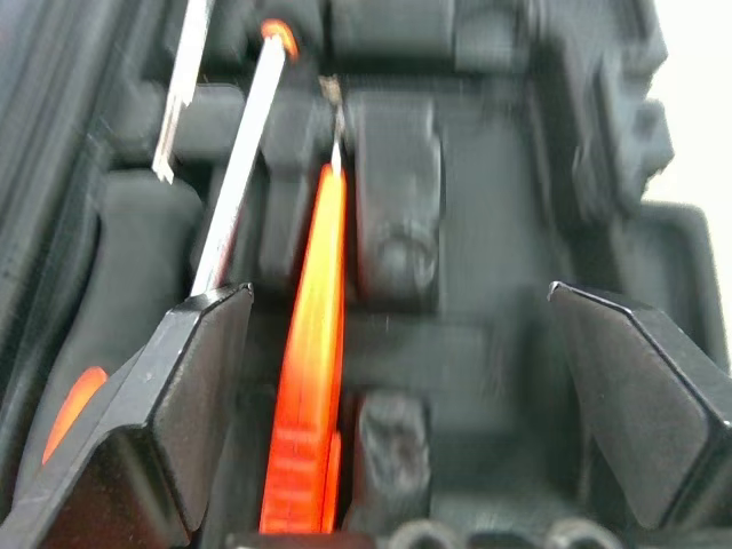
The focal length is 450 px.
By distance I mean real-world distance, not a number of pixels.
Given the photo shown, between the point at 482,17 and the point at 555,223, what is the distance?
0.205 ft

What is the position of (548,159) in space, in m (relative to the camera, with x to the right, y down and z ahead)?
(0.048, -0.031, 0.118)

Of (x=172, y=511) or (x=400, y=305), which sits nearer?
(x=172, y=511)

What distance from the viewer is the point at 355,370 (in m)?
0.101

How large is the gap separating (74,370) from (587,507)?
0.106 meters

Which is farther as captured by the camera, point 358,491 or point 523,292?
point 523,292

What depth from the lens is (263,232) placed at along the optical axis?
4.00 inches

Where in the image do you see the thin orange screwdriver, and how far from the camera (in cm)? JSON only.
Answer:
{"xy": [310, 388], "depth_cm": 8.4}

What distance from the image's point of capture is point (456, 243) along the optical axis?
11.2 centimetres

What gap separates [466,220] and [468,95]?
0.128 feet

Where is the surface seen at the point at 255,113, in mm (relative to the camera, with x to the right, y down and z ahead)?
(-26, -39, 107)

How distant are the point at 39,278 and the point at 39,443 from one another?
0.110 ft

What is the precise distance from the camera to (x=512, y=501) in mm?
94

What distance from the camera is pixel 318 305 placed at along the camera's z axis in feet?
0.299

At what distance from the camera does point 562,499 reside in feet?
0.307

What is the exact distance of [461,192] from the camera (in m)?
0.118

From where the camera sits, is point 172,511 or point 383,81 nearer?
point 172,511

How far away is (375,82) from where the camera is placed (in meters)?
0.131
